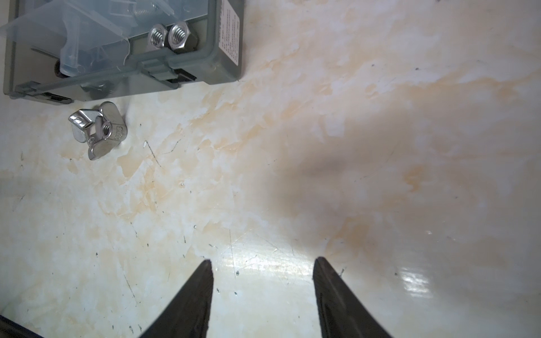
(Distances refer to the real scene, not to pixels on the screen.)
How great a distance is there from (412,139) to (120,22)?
0.889ft

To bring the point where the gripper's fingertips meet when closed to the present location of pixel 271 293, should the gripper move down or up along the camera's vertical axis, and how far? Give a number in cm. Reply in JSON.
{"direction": "down", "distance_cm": 4.3}

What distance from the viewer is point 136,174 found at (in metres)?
0.208

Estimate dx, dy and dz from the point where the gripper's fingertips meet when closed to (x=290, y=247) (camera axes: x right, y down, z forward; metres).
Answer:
(0.019, 0.008, 0.049)

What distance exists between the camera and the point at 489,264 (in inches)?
4.08

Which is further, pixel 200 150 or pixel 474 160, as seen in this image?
pixel 200 150

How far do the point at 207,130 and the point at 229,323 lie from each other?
0.157 meters

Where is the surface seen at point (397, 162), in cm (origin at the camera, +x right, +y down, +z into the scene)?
(8.4, -0.1, 12.1)

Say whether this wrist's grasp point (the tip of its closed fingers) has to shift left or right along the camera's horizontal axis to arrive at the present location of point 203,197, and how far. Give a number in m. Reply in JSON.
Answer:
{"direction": "left", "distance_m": 0.057}

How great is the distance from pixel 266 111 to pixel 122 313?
257 millimetres

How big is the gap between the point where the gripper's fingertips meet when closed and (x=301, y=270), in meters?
0.057

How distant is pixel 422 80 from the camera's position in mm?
118

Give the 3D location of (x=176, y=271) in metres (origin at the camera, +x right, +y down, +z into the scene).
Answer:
(-0.086, 0.097, 0.184)

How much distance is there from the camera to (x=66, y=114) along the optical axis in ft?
0.869

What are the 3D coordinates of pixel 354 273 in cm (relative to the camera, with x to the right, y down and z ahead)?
(6.0, 6.9, 12.8)

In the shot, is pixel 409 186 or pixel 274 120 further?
pixel 274 120

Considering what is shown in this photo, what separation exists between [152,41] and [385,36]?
7.97 inches

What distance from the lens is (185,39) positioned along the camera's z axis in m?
0.168

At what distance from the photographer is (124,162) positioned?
216mm

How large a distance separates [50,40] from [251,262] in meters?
0.326

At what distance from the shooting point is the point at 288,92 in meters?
0.148

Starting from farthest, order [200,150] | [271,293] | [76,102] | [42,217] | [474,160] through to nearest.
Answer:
[42,217]
[76,102]
[200,150]
[271,293]
[474,160]

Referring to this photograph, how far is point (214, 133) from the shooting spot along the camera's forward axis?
0.566ft

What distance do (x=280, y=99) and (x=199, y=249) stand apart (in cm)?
14.4

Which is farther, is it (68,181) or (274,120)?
(68,181)

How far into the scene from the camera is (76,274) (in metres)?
0.244

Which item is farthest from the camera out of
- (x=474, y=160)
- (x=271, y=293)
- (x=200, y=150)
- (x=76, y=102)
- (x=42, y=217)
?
(x=42, y=217)
